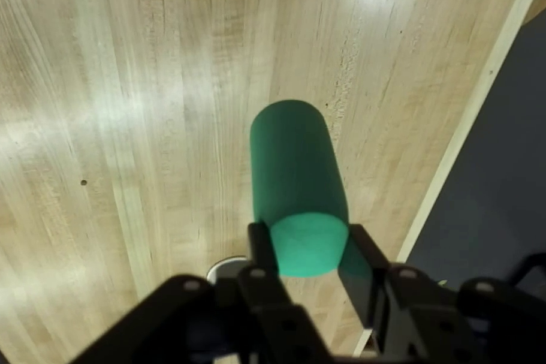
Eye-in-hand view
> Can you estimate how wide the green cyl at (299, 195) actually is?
About 35 mm
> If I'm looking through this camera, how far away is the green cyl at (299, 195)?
About 159 mm
